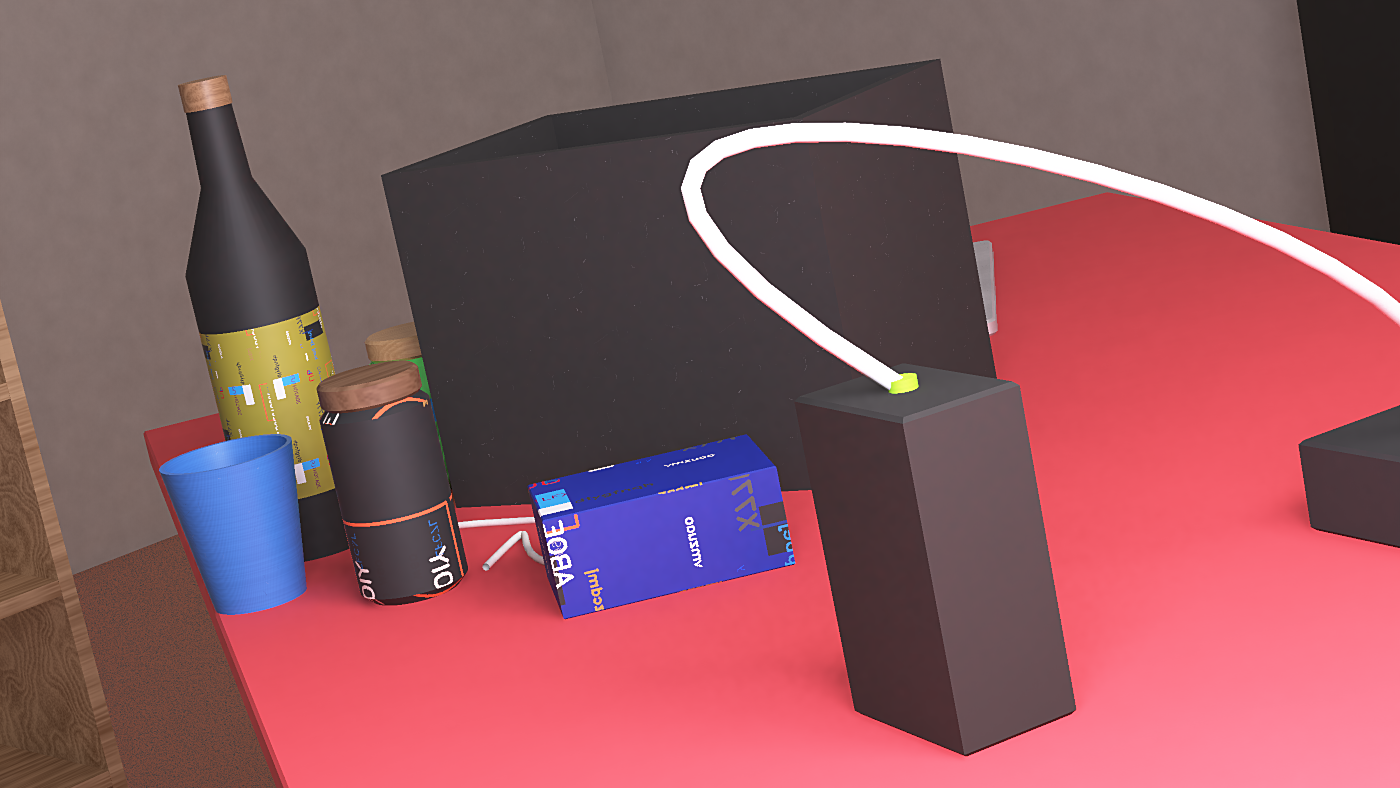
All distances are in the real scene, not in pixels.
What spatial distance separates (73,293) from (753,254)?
3.97m

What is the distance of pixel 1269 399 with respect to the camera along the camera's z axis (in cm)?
149.4

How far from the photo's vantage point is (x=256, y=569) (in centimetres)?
147.2

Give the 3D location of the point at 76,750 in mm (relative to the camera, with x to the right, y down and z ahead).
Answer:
(-639, 365, 2588)

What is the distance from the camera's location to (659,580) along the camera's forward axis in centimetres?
134.6

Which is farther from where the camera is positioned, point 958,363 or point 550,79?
point 550,79

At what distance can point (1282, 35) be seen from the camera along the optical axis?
15.833 feet

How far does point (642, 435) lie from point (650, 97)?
4640 mm

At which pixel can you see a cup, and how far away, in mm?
(241, 520), 1462 mm

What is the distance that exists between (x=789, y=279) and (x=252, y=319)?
1.094ft

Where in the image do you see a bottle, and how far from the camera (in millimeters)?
(258,312), 1539 millimeters

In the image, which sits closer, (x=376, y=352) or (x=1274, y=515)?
(x=1274, y=515)

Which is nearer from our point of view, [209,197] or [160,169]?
[209,197]

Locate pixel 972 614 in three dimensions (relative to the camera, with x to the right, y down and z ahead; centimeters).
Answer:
(11.1, 9.0, 103.3)

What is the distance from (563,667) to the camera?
1.26m

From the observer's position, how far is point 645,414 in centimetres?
154.0

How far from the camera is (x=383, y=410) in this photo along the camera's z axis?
1.41 meters

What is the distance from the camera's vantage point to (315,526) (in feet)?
5.15

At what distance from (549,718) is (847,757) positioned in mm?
182
